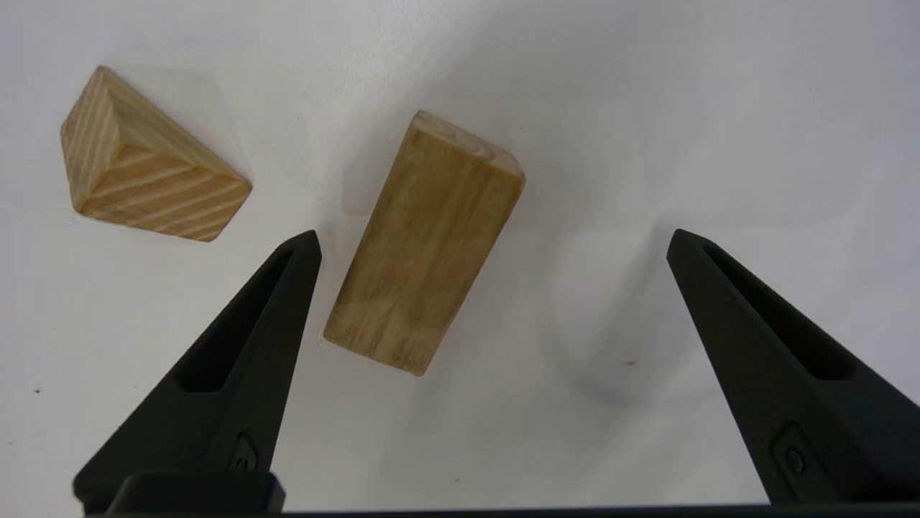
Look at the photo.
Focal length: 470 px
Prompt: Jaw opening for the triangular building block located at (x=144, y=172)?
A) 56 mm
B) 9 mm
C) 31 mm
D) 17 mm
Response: C

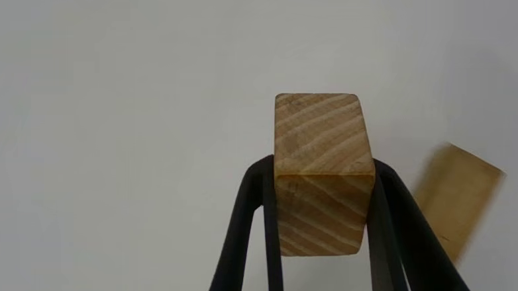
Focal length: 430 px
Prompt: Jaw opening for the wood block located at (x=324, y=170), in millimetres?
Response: 24 mm

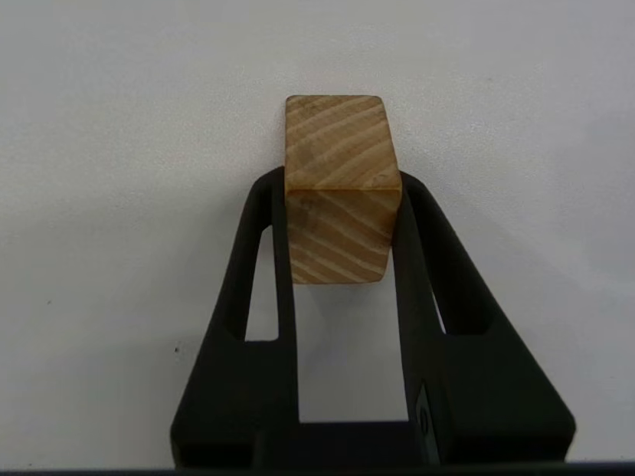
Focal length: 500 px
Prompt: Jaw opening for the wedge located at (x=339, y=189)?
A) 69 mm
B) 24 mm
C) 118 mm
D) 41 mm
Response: B

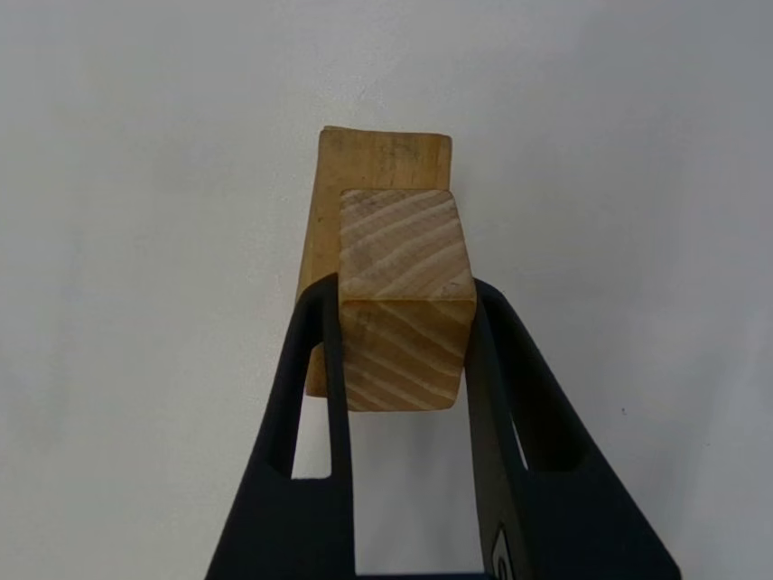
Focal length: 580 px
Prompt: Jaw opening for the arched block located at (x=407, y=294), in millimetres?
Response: 24 mm

